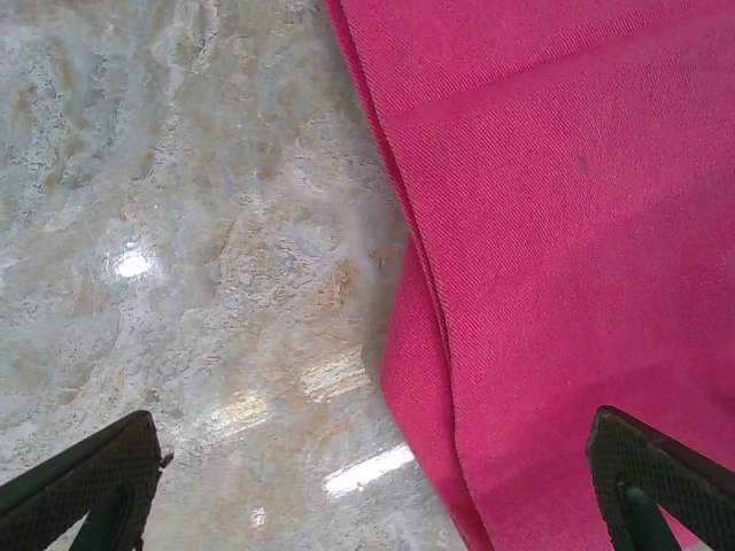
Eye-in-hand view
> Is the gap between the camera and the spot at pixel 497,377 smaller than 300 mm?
Yep.
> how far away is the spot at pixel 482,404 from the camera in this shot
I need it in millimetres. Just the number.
200
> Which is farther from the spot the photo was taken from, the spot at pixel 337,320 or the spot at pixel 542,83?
spot at pixel 337,320
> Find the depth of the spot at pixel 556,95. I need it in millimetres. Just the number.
184
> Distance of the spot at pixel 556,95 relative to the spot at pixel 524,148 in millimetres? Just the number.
26
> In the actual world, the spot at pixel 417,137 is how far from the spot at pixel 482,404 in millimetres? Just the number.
118
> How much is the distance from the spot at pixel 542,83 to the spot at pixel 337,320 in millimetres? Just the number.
135
